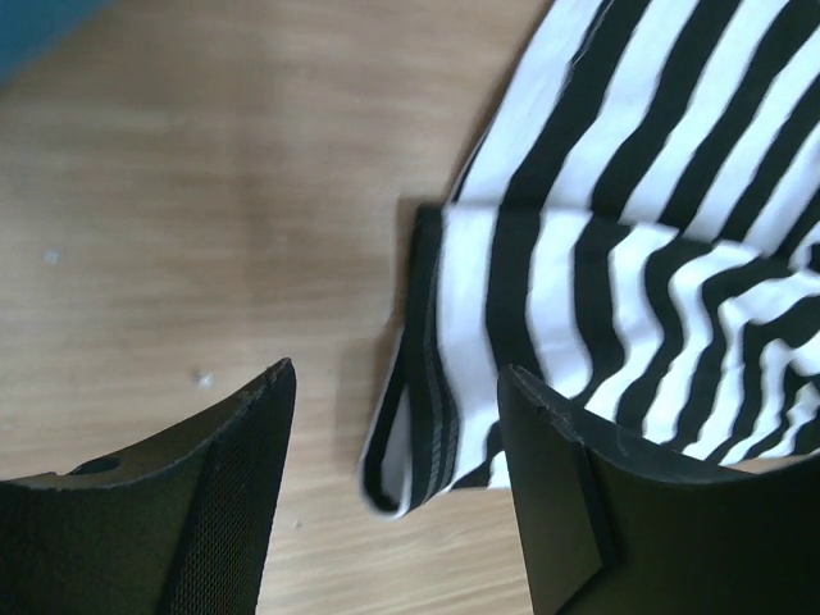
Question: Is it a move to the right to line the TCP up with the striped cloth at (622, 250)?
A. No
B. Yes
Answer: B

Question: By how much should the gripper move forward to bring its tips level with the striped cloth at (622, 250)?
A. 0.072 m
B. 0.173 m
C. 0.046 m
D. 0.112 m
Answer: A

